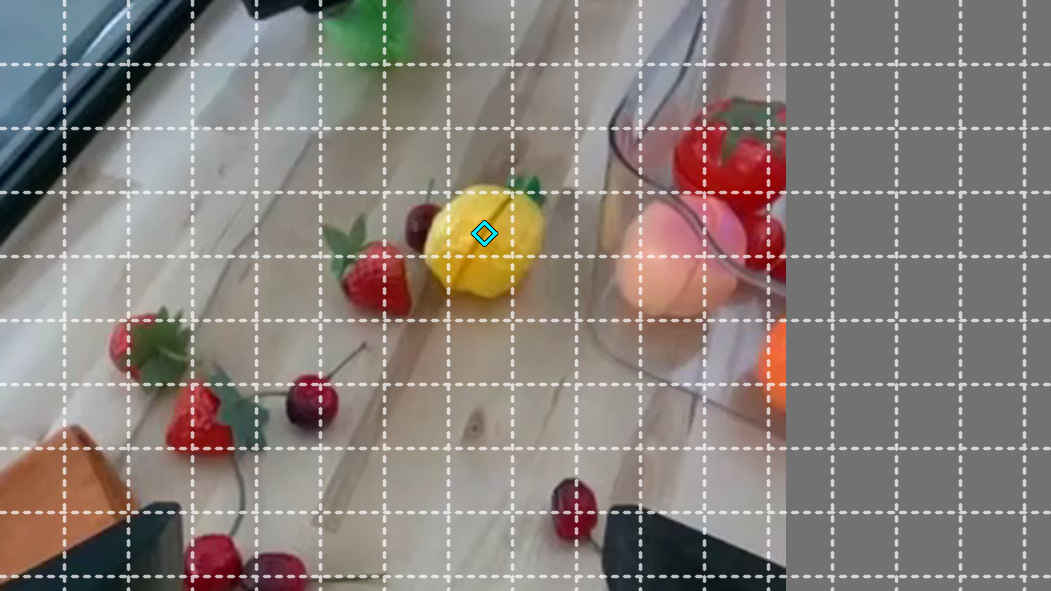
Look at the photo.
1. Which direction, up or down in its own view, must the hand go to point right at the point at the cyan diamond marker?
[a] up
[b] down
[a]
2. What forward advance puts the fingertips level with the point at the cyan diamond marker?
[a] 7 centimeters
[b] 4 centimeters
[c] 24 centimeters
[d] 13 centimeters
[c]
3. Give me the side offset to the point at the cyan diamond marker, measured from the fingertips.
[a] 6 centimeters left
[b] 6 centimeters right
[b]
